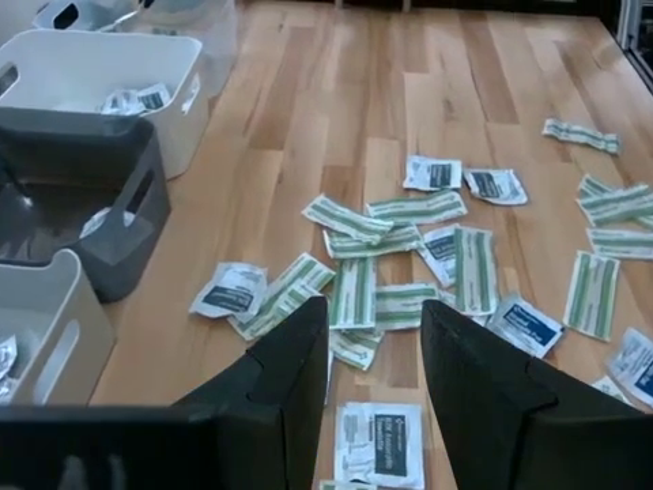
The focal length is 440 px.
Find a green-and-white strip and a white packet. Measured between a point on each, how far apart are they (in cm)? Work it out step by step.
Green-and-white strip: at (589, 311), depth ≈ 34.7 cm
White packet: at (377, 436), depth ≈ 28.2 cm
Difference in the image plane ≈ 18.7 cm
Depth difference = 34.7 - 28.2 = 6.5 cm
Total distance = sqrt(difference in the image plane^2 + depth difference^2) = sqrt(18.7^2 + 6.5^2) = 19.8 cm
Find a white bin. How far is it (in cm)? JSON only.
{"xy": [55, 70], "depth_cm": 47.5}
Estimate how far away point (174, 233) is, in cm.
38.9
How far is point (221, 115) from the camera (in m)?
0.503
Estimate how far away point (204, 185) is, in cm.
42.8
